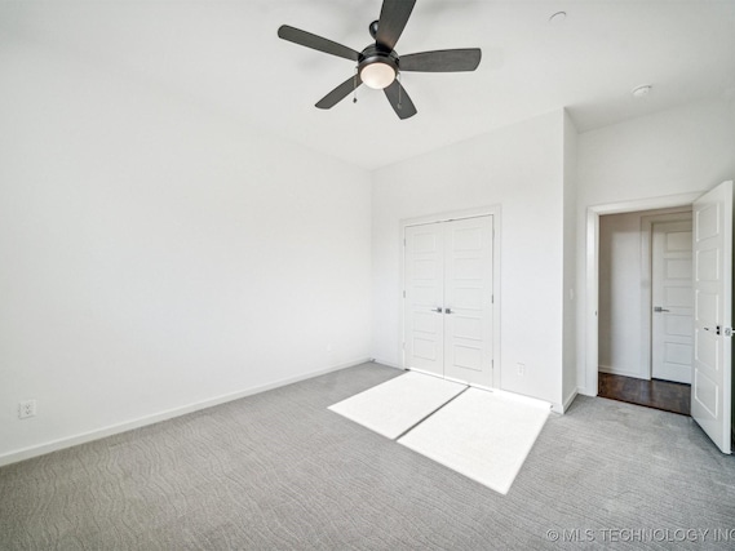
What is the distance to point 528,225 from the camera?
332cm

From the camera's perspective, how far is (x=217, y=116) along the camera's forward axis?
3289mm

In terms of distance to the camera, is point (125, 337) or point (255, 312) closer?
point (125, 337)

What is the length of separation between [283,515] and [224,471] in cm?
66

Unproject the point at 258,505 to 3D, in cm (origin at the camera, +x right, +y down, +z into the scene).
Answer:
(-64, 136, 188)

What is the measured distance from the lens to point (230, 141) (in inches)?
133

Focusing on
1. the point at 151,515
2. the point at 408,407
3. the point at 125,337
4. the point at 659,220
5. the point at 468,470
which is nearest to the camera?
the point at 151,515

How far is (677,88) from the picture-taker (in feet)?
9.06

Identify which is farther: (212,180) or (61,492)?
(212,180)

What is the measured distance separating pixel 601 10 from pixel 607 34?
258 mm

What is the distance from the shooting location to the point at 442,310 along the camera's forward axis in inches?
161

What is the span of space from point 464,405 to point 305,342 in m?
2.05

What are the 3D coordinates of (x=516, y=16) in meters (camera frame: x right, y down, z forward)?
(0.94, -1.65, 2.01)

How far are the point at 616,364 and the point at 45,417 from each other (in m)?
6.16

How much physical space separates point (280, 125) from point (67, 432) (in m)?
3.37

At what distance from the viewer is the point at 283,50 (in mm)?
2352

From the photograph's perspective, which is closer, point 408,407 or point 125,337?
point 125,337

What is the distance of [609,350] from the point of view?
439 cm

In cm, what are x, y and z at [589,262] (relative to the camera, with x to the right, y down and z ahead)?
(248, -14, 353)

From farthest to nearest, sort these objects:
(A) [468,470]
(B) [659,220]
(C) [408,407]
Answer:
1. (B) [659,220]
2. (C) [408,407]
3. (A) [468,470]

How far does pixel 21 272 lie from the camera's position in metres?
2.29

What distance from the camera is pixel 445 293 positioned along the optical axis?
13.4 feet

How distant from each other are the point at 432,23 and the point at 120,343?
3.42 m
